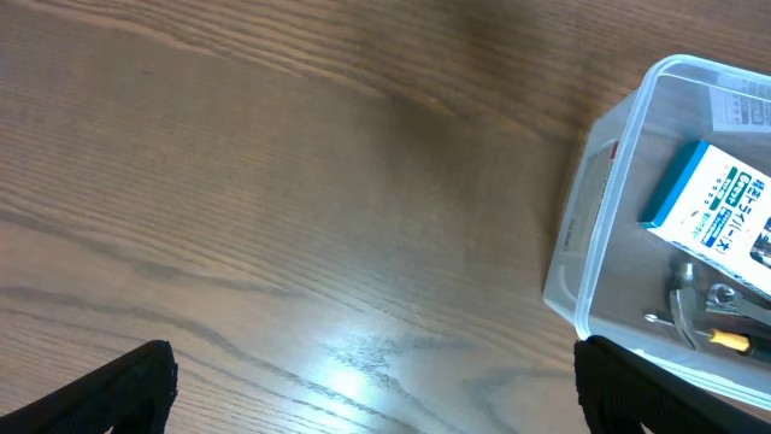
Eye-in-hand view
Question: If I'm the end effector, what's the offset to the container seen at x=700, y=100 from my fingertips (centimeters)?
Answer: 21.7 centimetres right, 2.7 centimetres up and 20.8 centimetres forward in the gripper frame.

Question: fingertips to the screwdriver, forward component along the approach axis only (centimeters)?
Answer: I'd say 16.1 centimetres.

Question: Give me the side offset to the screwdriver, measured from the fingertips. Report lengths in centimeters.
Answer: About 28.4 centimetres right.

